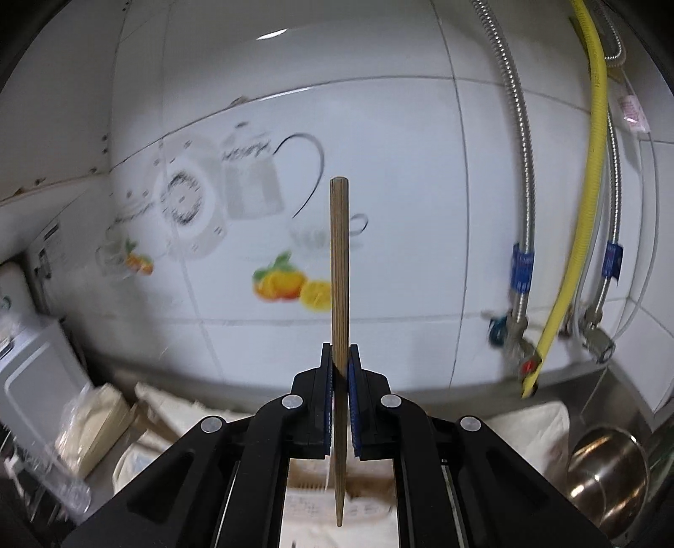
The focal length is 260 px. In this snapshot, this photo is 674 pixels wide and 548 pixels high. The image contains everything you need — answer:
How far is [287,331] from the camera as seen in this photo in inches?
11.96

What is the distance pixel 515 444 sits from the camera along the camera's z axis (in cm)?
26.5

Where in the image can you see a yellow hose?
(585, 210)

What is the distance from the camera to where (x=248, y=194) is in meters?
0.243

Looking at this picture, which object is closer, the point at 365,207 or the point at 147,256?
the point at 365,207

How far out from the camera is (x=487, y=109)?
174 mm

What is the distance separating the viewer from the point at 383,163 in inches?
8.46

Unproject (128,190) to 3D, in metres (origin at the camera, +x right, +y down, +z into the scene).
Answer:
(-0.291, -0.135, 0.256)

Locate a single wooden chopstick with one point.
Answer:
(339,269)

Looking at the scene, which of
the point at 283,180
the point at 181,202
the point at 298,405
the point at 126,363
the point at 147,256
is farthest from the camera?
the point at 126,363

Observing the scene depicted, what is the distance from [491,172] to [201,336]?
40.9 centimetres

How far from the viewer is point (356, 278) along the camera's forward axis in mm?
264

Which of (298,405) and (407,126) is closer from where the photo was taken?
(298,405)

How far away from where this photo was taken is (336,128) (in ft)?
0.679

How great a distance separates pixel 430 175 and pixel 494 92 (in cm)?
12.2

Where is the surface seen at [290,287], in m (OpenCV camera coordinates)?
(-0.049, 0.001, 0.279)

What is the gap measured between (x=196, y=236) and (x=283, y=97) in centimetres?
18.3

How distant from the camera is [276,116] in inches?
8.18

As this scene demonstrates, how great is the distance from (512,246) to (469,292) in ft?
0.228
